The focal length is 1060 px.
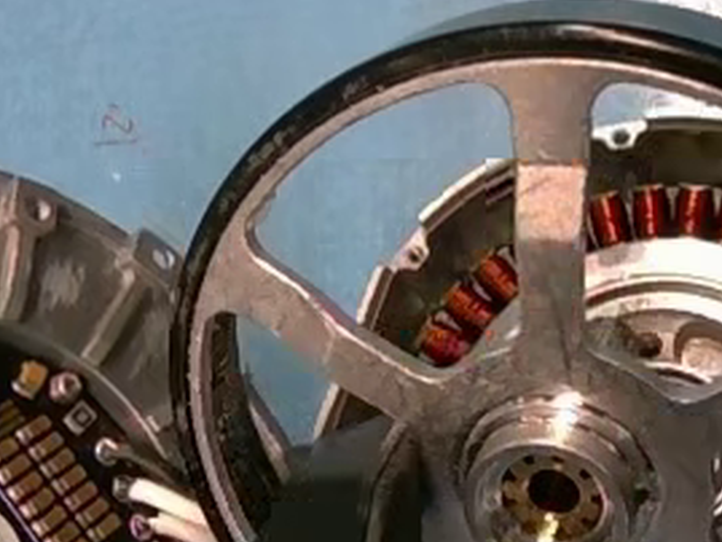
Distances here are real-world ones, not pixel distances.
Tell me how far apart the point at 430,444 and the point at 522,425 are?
0.015 m

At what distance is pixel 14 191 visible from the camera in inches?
5.16

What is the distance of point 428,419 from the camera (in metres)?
0.114

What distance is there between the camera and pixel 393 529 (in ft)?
0.304

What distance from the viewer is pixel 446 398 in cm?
11.1

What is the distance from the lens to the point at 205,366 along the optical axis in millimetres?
130

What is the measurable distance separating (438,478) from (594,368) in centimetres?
2.6

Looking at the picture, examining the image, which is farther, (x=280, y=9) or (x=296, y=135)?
(x=280, y=9)

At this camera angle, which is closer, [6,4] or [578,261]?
[578,261]

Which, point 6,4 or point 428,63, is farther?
point 6,4

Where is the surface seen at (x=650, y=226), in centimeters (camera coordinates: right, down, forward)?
(4.0, -0.6, 14.3)

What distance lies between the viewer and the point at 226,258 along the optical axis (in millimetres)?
126

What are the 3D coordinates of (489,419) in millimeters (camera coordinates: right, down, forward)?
(13, 15, 105)

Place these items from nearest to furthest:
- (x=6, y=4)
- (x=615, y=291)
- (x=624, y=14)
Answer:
(x=624, y=14), (x=615, y=291), (x=6, y=4)

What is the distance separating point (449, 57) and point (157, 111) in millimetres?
134

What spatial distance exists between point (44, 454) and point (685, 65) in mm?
85

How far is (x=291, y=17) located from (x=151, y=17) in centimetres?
3.2

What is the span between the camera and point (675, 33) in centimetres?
8.6

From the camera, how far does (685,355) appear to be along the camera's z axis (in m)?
0.136

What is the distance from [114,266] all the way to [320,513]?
2.09 inches

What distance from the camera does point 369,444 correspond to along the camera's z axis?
0.349 ft

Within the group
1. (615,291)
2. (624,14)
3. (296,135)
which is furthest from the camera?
(615,291)

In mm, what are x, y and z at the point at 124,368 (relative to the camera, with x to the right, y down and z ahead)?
(-29, 12, 134)
